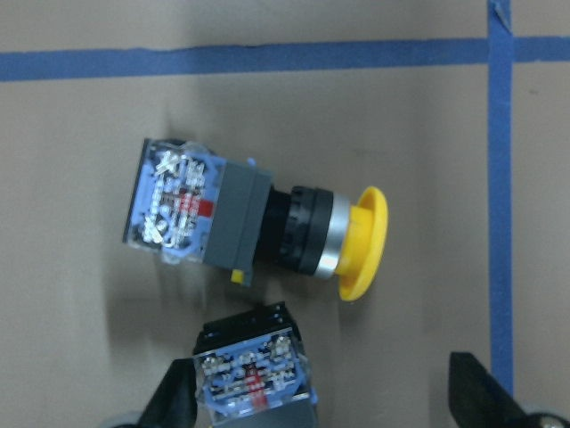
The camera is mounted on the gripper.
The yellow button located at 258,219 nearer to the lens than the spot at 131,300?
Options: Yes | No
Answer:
Yes
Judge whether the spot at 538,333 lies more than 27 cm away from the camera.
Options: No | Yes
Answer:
No
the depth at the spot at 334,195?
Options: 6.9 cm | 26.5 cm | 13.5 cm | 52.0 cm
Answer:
13.5 cm
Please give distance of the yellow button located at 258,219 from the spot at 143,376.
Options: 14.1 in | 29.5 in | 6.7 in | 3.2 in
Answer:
3.2 in
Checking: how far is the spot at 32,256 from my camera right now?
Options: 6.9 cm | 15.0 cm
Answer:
15.0 cm
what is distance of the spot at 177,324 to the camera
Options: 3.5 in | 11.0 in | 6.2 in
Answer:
6.2 in
